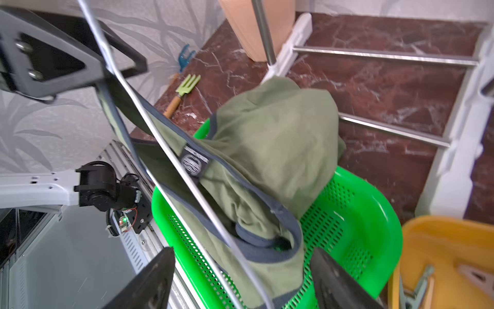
State whether the yellow tray at (445, 242) lies to the right or left of the green basket at (350, 222) as seen in the image.
right

Determine whether a 22 cm forward translation of the gripper moves the fingertips beyond the point level with the green basket at (350, 222).
yes

